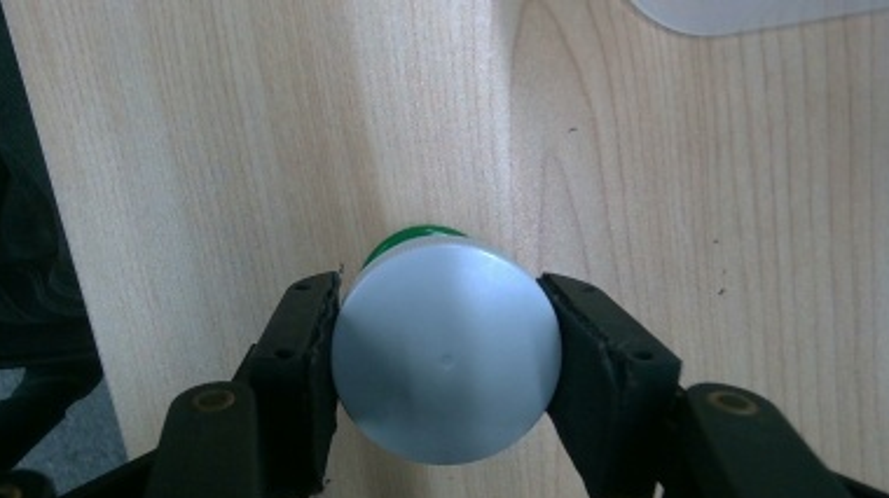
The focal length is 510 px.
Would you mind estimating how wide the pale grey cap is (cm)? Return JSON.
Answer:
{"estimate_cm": 4}
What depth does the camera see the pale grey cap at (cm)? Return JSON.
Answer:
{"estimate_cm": 8}
